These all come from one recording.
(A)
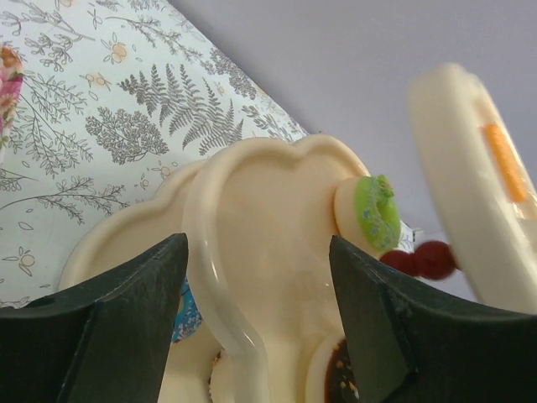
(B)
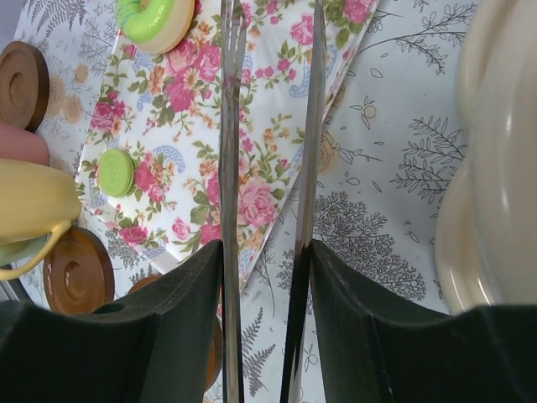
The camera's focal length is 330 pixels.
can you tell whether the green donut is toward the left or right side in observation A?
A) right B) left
A
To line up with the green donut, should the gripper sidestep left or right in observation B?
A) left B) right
A
